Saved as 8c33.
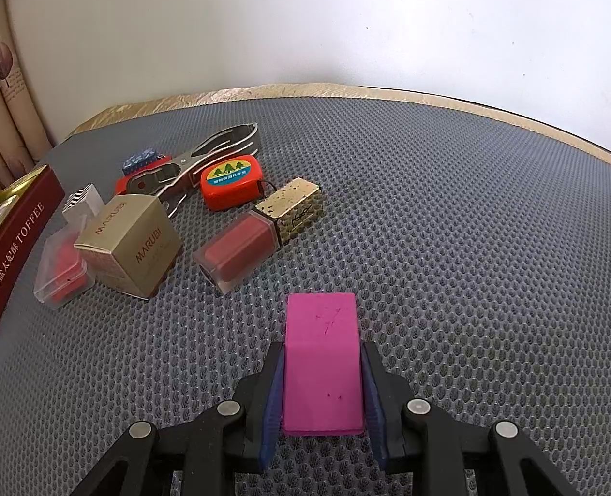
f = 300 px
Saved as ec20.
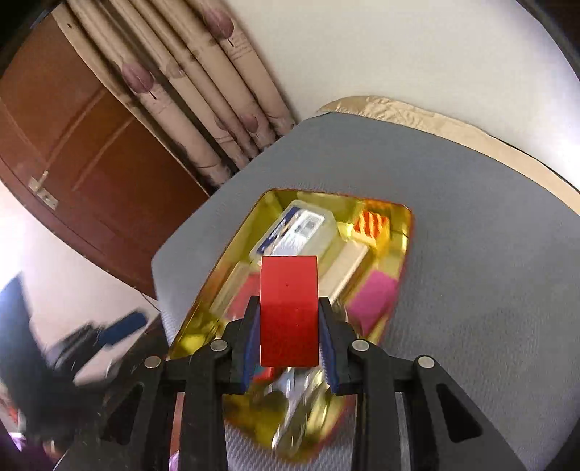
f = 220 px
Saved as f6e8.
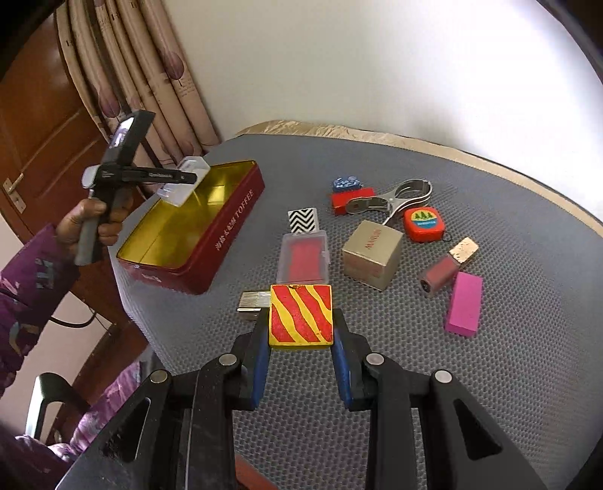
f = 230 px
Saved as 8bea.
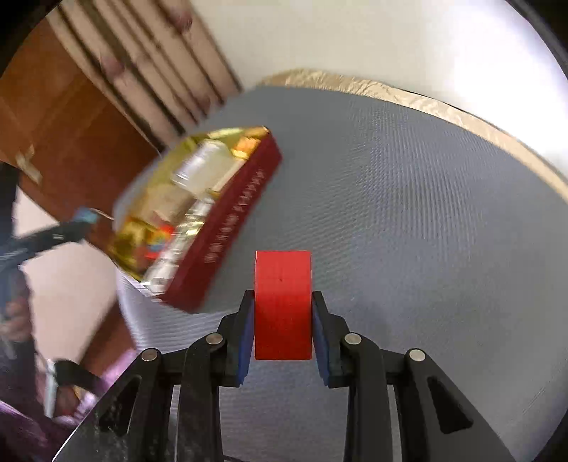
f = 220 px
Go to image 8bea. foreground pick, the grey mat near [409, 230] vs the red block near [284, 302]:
red block
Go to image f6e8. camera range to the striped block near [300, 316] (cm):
9.9
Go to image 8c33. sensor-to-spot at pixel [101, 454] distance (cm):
9.3
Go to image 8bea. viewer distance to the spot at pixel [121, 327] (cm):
104.0
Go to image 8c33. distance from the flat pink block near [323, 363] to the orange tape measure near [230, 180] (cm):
14.1
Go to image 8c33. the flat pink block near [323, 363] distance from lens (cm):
10.2
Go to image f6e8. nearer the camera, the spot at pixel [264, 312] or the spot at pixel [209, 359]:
spot at pixel [264, 312]
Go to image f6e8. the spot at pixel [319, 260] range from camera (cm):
22.5
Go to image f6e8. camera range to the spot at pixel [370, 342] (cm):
16.7
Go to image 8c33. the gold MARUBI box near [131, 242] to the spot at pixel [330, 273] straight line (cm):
10.7
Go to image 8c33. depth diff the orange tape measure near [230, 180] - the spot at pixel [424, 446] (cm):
13.7
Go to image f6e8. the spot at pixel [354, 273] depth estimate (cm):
19.7
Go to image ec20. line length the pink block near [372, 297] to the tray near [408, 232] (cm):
6.5
